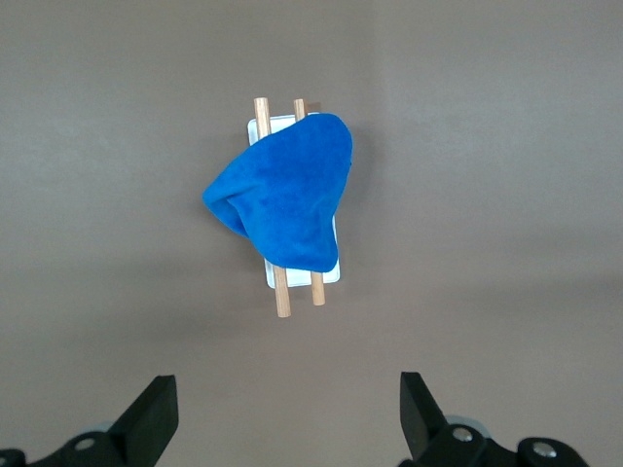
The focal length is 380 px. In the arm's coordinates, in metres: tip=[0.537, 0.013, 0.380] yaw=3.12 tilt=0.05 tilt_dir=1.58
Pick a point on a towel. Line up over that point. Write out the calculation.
Towel: at (283, 199)
Where the gripper would land: (305, 260)
Error right in the image: about -0.020 m
Error up in the image: about 0.069 m
Image right, in the arm's axes = (cos(yaw), sin(yaw)) = (cos(3.12), sin(3.12)) = (-1.000, 0.022)
Image up, in the arm's axes = (-sin(yaw), cos(yaw)) = (-0.022, -1.000)
Move = error right * image right + error up * image up = -0.020 * (-1.000, 0.022) + 0.069 * (-0.022, -1.000) = (0.018, -0.069) m
New position = tip + move = (0.537, 0.013) + (0.018, -0.069) = (0.555, -0.056) m
Length of the move = sqrt(0.018^2 + (-0.069)^2) = 0.071 m
Lined up already (within 0.02 m)? 0.071 >= 0.02, so no
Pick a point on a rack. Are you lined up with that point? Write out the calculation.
Rack: at (283, 303)
Where the gripper would land: (305, 260)
Error right in the image: about -0.025 m
Error up in the image: about -0.048 m
Image right, in the arm's axes = (cos(yaw), sin(yaw)) = (cos(3.12), sin(3.12)) = (-1.000, 0.022)
Image up, in the arm's axes = (-sin(yaw), cos(yaw)) = (-0.022, -1.000)
Move = error right * image right + error up * image up = -0.025 * (-1.000, 0.022) + (-0.048) * (-0.022, -1.000) = (0.026, 0.047) m
New position = tip + move = (0.537, 0.013) + (0.026, 0.047) = (0.563, 0.060) m
Length of the move = sqrt(0.026^2 + 0.047^2) = 0.054 m
Lined up (within 0.02 m)? 0.054 >= 0.02, so no
